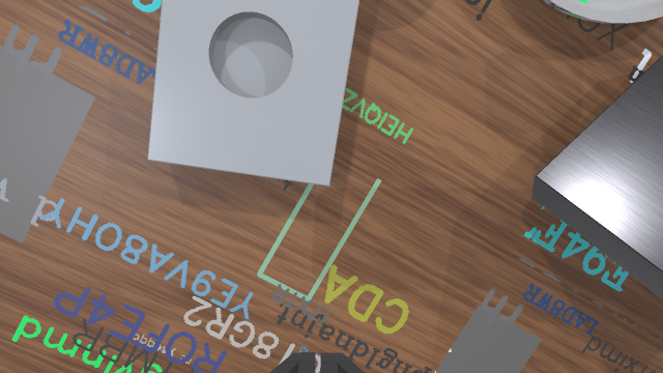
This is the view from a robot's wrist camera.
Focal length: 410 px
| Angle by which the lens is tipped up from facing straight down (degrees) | 11 |
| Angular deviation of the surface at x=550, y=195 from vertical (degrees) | 0 |
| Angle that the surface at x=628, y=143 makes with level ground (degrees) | 40 |
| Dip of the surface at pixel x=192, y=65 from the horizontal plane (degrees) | 0 |
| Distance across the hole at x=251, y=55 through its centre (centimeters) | 3.2 |
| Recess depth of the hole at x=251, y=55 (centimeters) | 1.0 |
